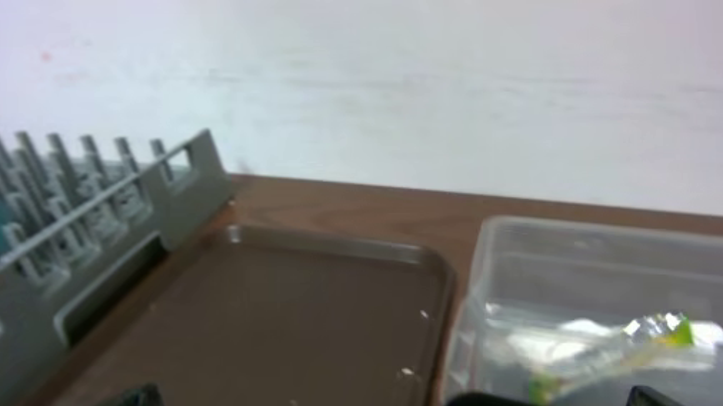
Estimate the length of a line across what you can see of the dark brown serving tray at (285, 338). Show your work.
Physical size ~ 28.4 cm
Edge pixels: (99, 357), (427, 396)
Size in pixels = sqrt((427 - 99)**2 + (396 - 357)**2) = 330 px
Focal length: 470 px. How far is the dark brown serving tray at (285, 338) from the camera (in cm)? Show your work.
Depth = focal length * physical size / size in pixels = 470 * 28.4 / 330 = 40.4 cm
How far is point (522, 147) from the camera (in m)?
0.582
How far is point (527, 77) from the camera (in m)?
0.536
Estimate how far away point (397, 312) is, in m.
0.438
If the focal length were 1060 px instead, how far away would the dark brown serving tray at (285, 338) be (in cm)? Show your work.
Depth = focal length * physical size / size in pixels = 1060 * 28.4 / 330 = 91.2 cm
